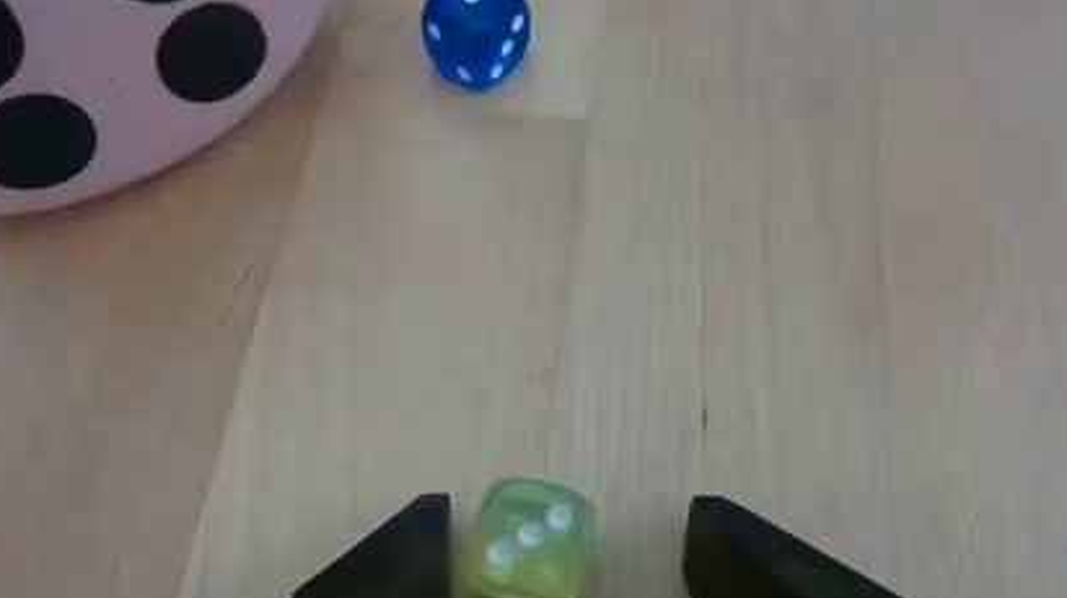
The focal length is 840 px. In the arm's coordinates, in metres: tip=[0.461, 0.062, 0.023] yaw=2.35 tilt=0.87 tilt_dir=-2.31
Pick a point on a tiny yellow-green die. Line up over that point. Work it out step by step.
Tiny yellow-green die: at (534, 550)
Spot straight below the gripper: (566, 533)
Error right in the image: about -0.004 m
Error up in the image: about -0.004 m
Image right, in the arm's axes = (cos(yaw), sin(yaw)) = (cos(2.35), sin(2.35)) = (-0.703, 0.711)
Image up, in the arm's axes = (-sin(yaw), cos(yaw)) = (-0.711, -0.703)
Move = error right * image right + error up * image up = -0.004 * (-0.703, 0.711) + (-0.004) * (-0.711, -0.703) = (0.006, 0.000) m
Target = tip + move = (0.461, 0.062) + (0.006, 0.000) = (0.467, 0.062) m
Length of the move = sqrt(0.006^2 + 0.000^2) = 0.006 m
Lined up to begin with (within 0.02 m)? 0.006 < 0.02, so yes
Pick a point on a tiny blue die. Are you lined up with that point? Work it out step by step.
Tiny blue die: at (480, 29)
Spot straight below the gripper: (566, 533)
Error right in the image: about -0.010 m
Error up in the image: about 0.082 m
Image right, in the arm's axes = (cos(yaw), sin(yaw)) = (cos(2.35), sin(2.35)) = (-0.703, 0.711)
Image up, in the arm's axes = (-sin(yaw), cos(yaw)) = (-0.711, -0.703)
Move = error right * image right + error up * image up = -0.010 * (-0.703, 0.711) + 0.082 * (-0.711, -0.703) = (-0.051, -0.065) m
Target = tip + move = (0.461, 0.062) + (-0.051, -0.065) = (0.410, -0.003) m
Length of the move = sqrt((-0.051)^2 + (-0.065)^2) = 0.083 m
Lined up (within 0.02 m)? 0.083 >= 0.02, so no
